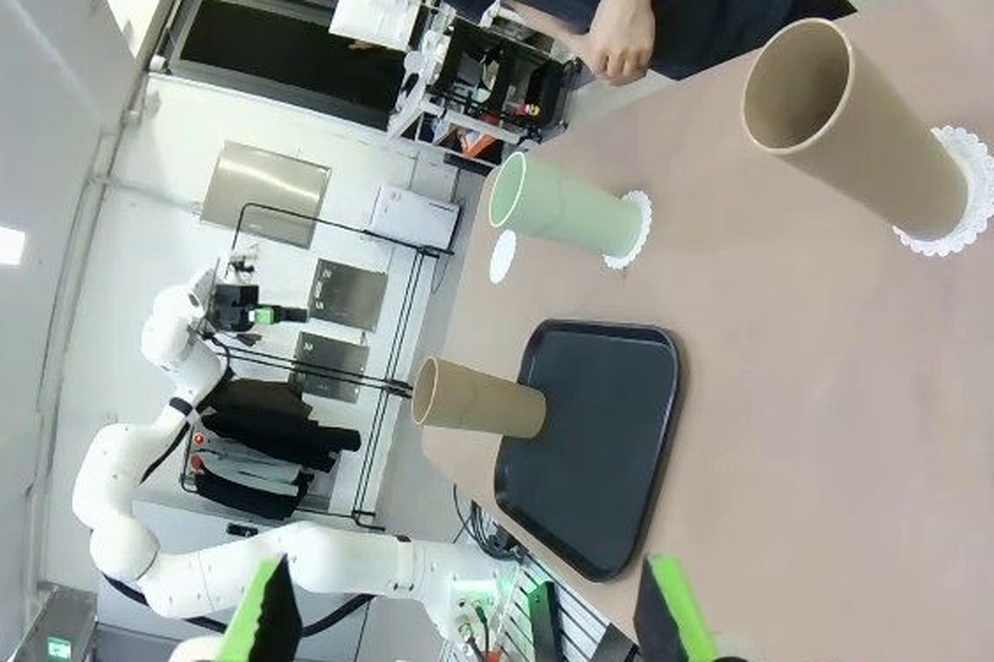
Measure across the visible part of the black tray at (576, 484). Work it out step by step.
Real size ≈ 26.3 cm
Edge pixels: (557, 553), (616, 325)
Size in pixels = sqrt((616 - 557)^2 + (553 - 325)^2) = 236 px
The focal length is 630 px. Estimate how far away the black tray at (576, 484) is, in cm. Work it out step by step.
Distance = focal length * real size / size in pixels = 630 * 26.3 / 236 = 70.2 cm
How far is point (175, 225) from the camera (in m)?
4.221
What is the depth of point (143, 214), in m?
4.161
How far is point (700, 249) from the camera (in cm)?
57.2
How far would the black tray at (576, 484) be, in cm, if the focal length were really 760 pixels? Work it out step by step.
Distance = focal length * real size / size in pixels = 760 * 26.3 / 236 = 84.7 cm
